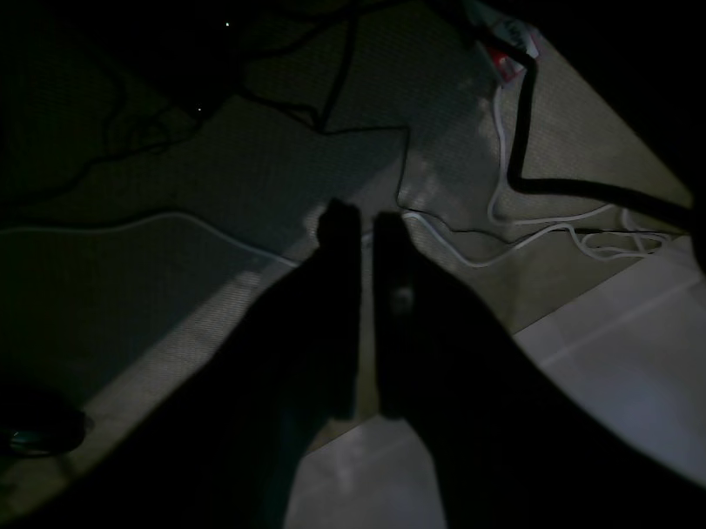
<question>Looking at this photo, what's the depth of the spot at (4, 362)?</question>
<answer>33.2 inches</answer>
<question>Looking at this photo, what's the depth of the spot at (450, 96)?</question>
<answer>26.1 inches</answer>
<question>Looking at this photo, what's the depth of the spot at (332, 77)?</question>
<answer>24.1 inches</answer>
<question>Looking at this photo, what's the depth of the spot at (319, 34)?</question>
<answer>22.5 inches</answer>
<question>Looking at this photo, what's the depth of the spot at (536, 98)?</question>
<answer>27.4 inches</answer>
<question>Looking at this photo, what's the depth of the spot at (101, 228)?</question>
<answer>27.4 inches</answer>
